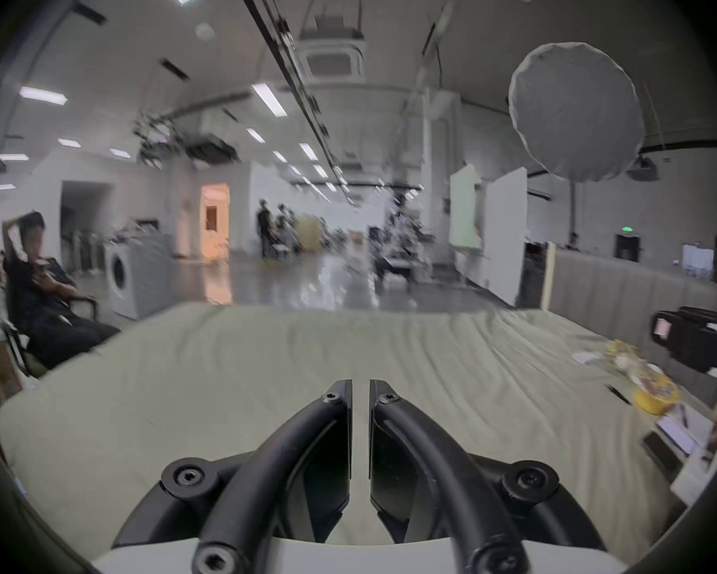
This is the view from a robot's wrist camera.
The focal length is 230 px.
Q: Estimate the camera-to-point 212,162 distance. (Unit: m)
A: Roughly 5.8 metres
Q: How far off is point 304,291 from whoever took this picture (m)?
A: Roughly 3.4 metres
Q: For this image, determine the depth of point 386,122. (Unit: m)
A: Roughly 6.3 metres
